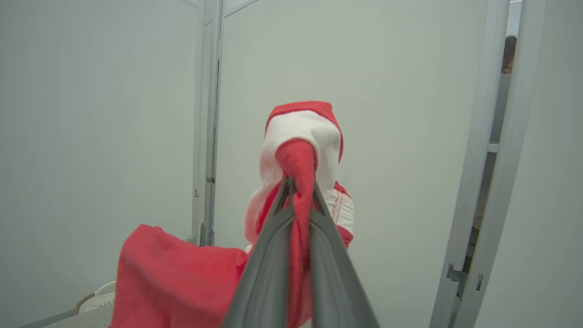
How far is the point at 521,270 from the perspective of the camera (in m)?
0.389

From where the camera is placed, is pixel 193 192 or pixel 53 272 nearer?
pixel 53 272

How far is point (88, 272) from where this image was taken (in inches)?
29.87

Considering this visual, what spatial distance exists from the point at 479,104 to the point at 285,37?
1.881 feet

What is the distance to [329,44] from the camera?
634 millimetres

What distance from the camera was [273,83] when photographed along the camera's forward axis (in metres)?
0.771

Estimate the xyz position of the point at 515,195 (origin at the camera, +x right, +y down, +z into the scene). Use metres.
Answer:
(0.413, 0.059, 0.398)

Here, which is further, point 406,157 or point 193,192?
point 193,192

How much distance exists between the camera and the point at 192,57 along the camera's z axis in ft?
2.983

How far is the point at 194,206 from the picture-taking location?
101.7 centimetres

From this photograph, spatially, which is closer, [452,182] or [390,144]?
[452,182]

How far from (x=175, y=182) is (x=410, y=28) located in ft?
3.139

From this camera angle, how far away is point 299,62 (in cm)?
69.8

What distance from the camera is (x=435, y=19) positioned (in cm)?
47.5

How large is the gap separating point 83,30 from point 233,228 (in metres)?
0.857

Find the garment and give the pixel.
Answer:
[301,150]

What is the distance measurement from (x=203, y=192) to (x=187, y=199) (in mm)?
71

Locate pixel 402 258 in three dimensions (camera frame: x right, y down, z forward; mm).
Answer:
(267, 227, 531)
